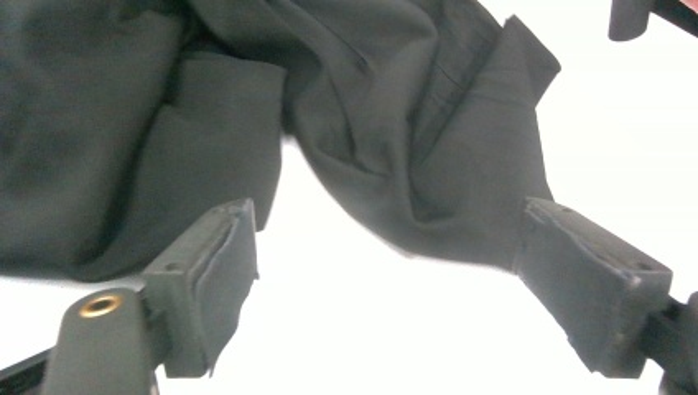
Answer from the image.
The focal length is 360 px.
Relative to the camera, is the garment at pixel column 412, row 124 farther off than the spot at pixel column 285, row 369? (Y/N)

Y

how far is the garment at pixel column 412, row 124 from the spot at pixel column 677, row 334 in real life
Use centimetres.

13.2 centimetres

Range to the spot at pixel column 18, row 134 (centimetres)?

10.2 centimetres

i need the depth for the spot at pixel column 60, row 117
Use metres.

0.104 metres

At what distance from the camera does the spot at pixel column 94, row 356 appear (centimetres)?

5.1 centimetres

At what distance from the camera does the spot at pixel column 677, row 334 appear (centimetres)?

5.7 centimetres

